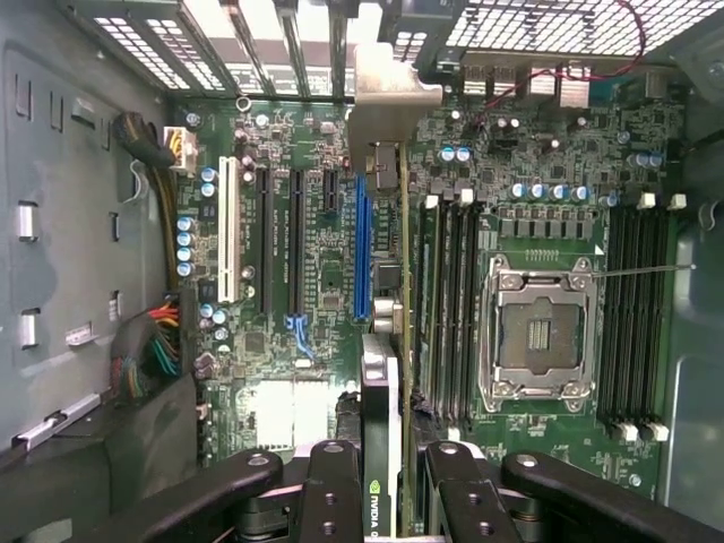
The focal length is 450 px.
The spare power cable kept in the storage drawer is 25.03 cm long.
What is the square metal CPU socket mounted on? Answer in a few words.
On the green motherboard
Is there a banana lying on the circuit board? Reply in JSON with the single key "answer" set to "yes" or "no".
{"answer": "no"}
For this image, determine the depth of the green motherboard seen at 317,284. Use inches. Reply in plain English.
11.0 inches or so.
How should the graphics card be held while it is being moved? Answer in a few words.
By its edges, gently
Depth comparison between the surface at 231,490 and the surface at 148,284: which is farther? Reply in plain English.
That would be the surface at 148,284.
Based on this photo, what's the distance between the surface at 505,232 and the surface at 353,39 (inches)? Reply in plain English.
I'd say 5.9 inches.
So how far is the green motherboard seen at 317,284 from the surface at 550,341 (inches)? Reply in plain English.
They're about 6.1 inches apart.
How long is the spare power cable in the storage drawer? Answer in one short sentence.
The spare power cable is 25.03 cm long.
